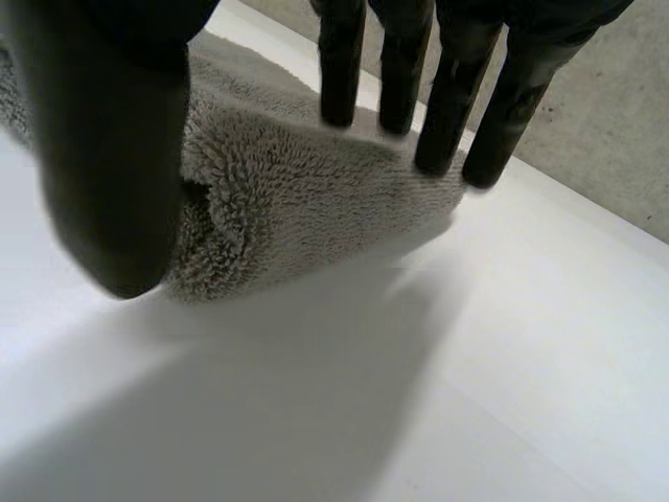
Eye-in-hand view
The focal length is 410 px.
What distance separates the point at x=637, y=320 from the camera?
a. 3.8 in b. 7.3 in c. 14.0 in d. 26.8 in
c.

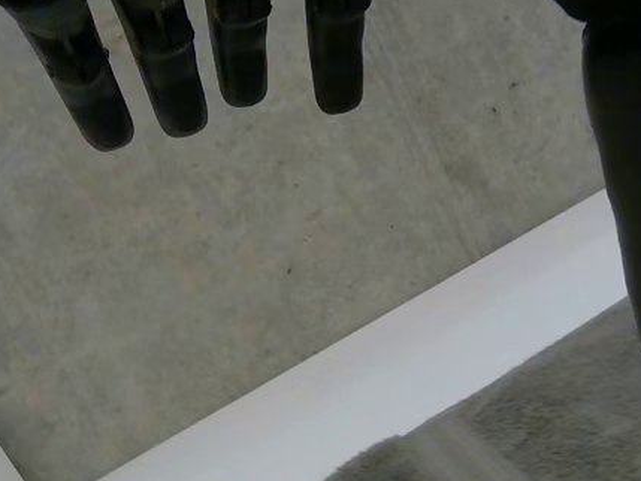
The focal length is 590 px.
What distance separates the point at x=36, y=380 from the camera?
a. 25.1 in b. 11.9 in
a.

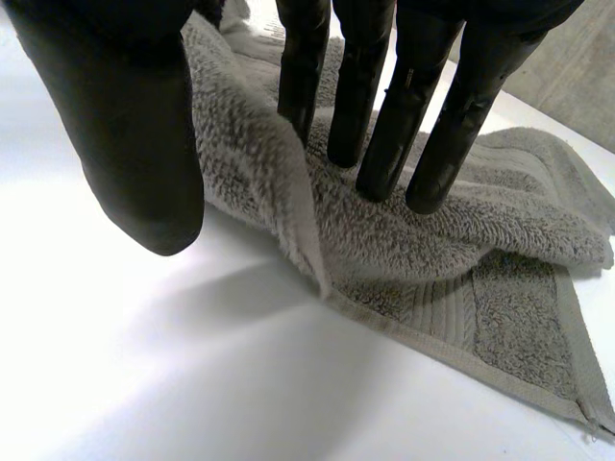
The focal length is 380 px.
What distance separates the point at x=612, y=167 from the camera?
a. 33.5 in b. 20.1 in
b.

